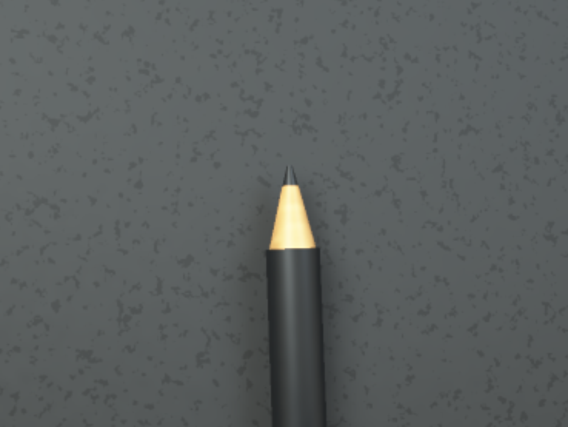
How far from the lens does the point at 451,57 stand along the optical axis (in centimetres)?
21.0

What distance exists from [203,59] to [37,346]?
0.271 ft

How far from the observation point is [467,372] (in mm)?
204

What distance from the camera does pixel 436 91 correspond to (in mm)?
208

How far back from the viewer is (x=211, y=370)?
7.43 inches

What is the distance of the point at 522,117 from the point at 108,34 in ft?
0.372

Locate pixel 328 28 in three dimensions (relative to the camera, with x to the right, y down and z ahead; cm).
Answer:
(1.2, -4.9, 20.3)

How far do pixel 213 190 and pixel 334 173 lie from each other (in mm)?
32

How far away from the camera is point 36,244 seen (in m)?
0.181

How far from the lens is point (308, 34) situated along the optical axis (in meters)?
0.201

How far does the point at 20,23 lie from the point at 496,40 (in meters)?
0.126

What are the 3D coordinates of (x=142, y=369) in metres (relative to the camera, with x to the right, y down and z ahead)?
(-0.035, 0.038, 0.185)

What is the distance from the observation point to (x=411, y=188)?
0.205m

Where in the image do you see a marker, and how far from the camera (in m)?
[296, 355], 0.181 m

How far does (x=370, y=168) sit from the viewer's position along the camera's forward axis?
20.2 cm
